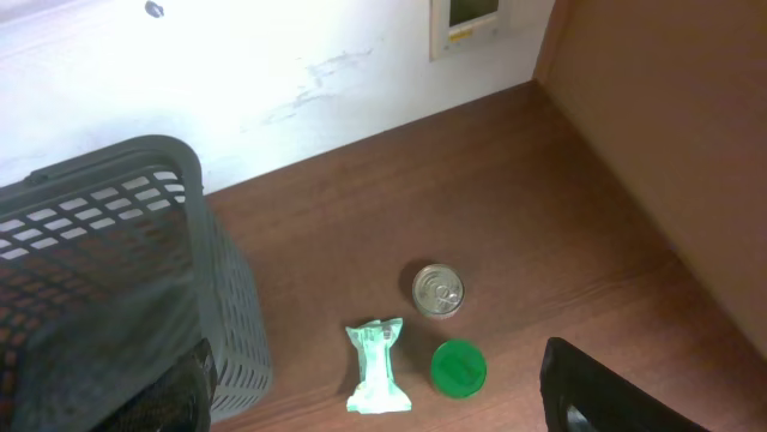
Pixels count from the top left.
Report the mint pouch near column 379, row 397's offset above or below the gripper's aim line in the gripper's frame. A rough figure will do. 0.35 metres down
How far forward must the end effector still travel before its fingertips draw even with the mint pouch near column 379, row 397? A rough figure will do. approx. 0.28 metres
